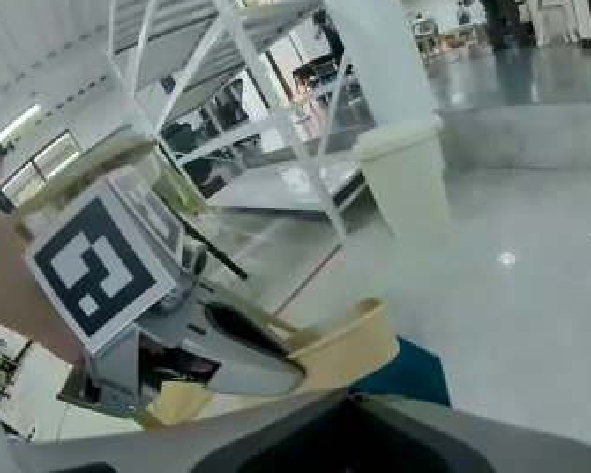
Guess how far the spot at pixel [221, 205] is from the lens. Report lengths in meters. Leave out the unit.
2.338
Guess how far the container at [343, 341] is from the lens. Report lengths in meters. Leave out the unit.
0.202
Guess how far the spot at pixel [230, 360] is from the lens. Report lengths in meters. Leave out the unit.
0.161
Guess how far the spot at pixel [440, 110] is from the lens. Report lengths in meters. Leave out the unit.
1.133
